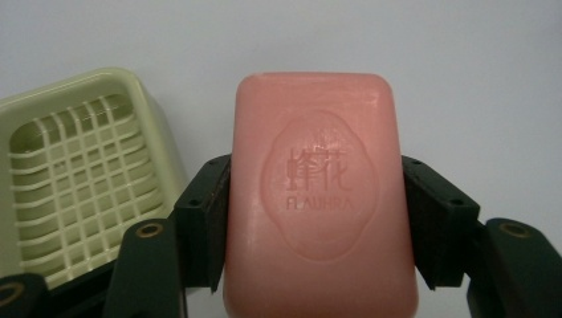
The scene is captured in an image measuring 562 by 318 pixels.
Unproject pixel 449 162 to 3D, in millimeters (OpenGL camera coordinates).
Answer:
(102, -2, -174)

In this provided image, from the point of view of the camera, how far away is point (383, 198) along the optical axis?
0.079m

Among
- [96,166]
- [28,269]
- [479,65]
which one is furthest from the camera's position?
[479,65]

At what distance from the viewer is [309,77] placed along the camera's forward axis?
89 millimetres

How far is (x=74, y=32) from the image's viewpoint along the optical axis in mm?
209

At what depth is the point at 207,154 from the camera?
173 mm

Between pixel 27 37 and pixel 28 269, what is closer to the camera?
pixel 28 269

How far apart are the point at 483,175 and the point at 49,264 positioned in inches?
9.22

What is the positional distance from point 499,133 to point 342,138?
0.521 ft

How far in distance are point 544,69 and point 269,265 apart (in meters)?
0.248

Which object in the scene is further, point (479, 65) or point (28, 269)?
point (479, 65)

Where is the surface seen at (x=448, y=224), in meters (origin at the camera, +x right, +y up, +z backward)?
(0.040, -0.015, -0.068)

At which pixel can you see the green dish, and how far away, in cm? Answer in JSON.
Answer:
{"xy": [80, 172], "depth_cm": 15.0}

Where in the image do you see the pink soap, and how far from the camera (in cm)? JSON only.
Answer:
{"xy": [318, 199], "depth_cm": 7.8}

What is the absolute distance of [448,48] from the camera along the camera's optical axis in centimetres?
21.0

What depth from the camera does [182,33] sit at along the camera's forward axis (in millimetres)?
210

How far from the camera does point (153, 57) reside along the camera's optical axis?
7.92 inches

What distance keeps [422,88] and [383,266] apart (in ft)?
0.523

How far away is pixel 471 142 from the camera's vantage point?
18.0 centimetres
